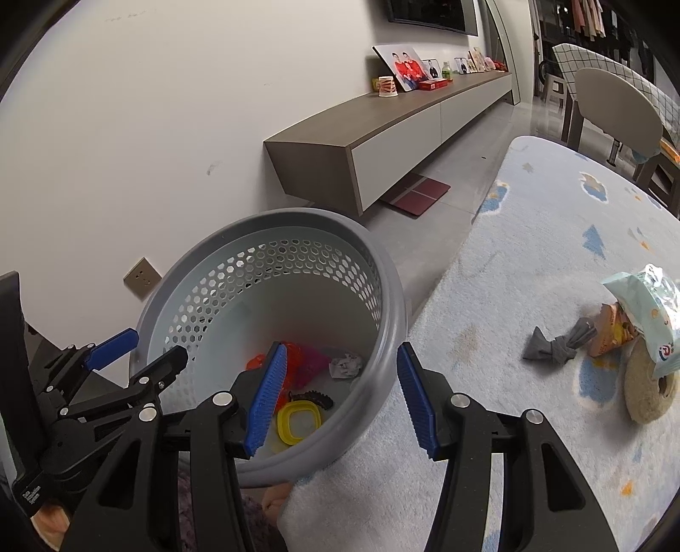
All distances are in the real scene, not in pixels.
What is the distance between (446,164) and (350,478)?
1299 mm

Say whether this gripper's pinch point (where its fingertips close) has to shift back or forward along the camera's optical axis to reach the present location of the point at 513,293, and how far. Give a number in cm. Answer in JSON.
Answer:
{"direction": "forward", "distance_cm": 4.7}

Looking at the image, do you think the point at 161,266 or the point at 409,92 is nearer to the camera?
the point at 161,266

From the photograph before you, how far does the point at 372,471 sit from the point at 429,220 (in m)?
0.881

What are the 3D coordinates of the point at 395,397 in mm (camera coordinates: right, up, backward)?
(34, -68, -153)

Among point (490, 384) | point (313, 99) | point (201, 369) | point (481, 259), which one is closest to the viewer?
point (490, 384)

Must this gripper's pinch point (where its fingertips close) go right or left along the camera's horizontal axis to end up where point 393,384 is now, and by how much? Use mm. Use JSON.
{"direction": "right", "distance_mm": 31}

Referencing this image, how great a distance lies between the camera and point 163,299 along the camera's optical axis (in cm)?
24.6

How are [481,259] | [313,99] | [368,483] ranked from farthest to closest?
[313,99], [481,259], [368,483]

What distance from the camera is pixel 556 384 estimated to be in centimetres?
12.7

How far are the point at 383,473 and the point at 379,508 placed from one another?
0.94 inches

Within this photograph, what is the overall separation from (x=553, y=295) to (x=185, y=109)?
781 mm

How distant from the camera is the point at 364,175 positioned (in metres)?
0.600

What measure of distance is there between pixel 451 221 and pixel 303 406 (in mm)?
789

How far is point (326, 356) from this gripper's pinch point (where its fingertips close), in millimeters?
294

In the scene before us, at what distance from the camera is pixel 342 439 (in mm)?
128

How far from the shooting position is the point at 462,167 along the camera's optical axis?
1066 millimetres

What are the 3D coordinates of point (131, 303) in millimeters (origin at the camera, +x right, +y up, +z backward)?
(-583, -36, -552)

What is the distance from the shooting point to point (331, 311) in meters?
0.346

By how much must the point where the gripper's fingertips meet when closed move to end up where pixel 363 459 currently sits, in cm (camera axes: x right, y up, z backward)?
(1.2, -6.5, -0.3)

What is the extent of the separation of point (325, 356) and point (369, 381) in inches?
11.09

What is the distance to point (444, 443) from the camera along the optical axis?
63 mm

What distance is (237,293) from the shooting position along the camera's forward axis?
0.328 metres

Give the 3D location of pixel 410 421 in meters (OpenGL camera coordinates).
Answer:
(0.042, -0.080, -0.142)

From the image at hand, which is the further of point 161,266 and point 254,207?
point 254,207

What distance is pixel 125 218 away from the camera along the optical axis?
0.461 metres

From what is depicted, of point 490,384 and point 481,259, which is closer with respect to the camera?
point 490,384
